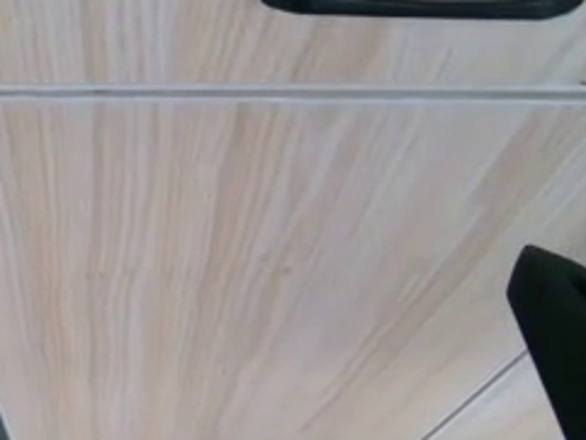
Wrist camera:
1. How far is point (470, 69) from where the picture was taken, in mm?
Estimated at 401 millimeters.
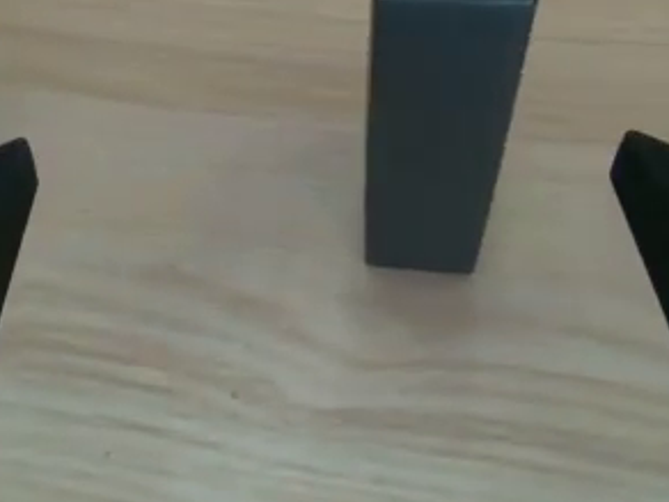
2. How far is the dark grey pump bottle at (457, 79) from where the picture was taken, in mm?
Estimated at 170 millimeters.
